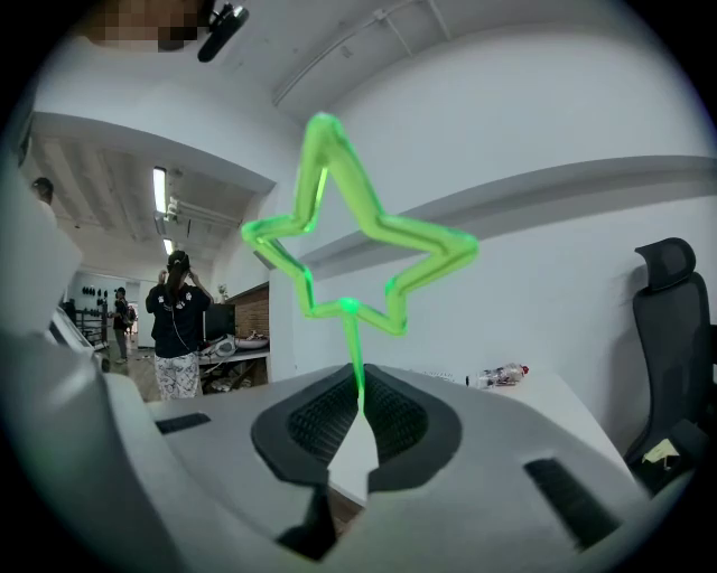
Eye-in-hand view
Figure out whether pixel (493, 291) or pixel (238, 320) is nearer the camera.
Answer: Pixel (493, 291)
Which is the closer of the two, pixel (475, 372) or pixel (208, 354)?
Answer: Pixel (475, 372)
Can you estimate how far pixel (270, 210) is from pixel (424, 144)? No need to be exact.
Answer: 112 centimeters
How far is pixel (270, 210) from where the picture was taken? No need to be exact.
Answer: 116 centimeters
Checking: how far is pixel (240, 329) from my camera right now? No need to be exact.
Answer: 235 centimeters
